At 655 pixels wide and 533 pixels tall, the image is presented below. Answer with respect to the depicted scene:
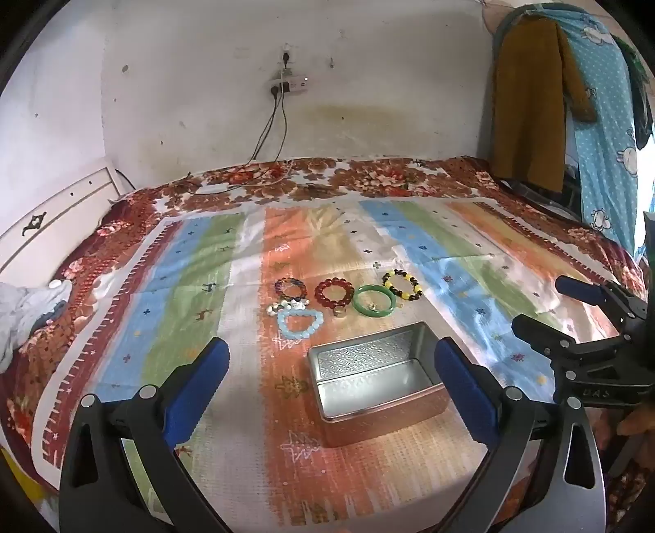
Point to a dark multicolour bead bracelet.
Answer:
[290, 288]

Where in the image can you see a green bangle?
[375,301]

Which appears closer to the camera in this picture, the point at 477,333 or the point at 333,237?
the point at 477,333

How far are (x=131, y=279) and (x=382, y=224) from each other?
67.4cm

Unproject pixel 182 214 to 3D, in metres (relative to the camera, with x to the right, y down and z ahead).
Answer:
(-0.542, -0.206, 0.783)

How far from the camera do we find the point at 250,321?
37.9 cm

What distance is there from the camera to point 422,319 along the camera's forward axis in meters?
0.382

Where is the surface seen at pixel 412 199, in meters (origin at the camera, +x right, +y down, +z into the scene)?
(0.301, -0.268, 0.888)

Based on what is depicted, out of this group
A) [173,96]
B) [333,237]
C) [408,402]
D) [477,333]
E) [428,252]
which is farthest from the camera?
[173,96]

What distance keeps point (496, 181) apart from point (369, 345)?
1.227 meters

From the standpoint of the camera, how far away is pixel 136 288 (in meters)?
0.439

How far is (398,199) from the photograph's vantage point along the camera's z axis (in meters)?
0.886

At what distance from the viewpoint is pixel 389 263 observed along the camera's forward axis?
1.681 ft

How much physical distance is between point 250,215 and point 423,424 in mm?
705

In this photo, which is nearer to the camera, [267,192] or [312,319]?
[312,319]

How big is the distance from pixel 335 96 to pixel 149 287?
105.9cm

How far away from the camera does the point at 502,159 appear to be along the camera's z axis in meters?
0.992

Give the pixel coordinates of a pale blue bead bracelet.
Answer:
(299,323)

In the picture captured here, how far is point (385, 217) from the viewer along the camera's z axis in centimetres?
74.3

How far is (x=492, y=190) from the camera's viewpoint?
1.004 meters

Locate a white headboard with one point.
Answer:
[53, 226]

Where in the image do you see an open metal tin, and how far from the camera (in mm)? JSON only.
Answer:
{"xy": [428, 403], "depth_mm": 212}

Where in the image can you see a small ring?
(339, 312)
